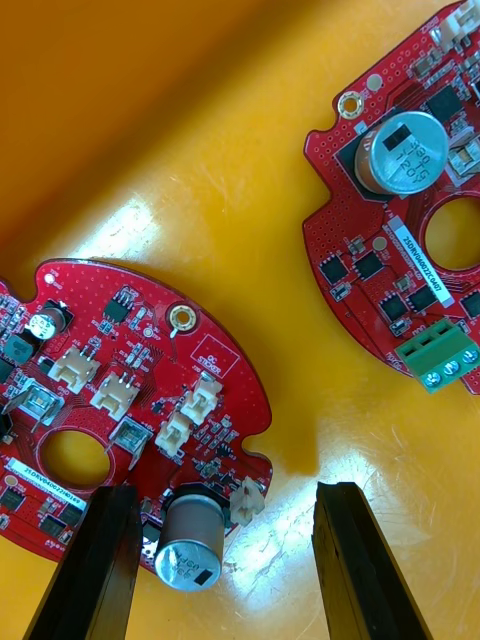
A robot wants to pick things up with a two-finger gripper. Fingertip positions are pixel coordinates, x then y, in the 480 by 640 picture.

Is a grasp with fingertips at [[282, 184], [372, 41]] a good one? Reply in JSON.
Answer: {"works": false, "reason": "slips"}

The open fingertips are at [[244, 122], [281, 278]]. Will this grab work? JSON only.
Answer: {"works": false, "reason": "misses"}

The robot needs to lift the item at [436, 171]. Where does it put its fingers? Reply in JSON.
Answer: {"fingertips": [[368, 75], [406, 240]]}

